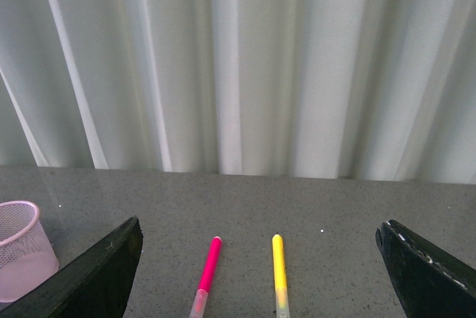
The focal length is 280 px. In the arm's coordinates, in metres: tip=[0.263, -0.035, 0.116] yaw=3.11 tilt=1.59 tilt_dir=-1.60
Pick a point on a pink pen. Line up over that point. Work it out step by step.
Pink pen: pixel (199, 299)
Going straight down, the gripper lands: below the picture
Offset right in the picture: about -0.066 m
Offset up in the picture: about 0.150 m
Picture right, in the arm's axes = (cos(yaw), sin(yaw)) = (cos(3.11), sin(3.11)) = (-1.000, 0.032)
Picture up, in the arm's axes = (-sin(yaw), cos(yaw)) = (-0.032, -1.000)
Move = offset right * picture right + offset up * picture up = -0.066 * (-1.000, 0.032) + 0.150 * (-0.032, -1.000) = (0.061, -0.152) m
Goal = tip + move = (0.263, -0.035) + (0.061, -0.152) = (0.324, -0.187) m
Length of the move = sqrt(0.061^2 + (-0.152)^2) = 0.164 m
Lined up before moving (within 0.02 m)? 0.164 >= 0.02, so no
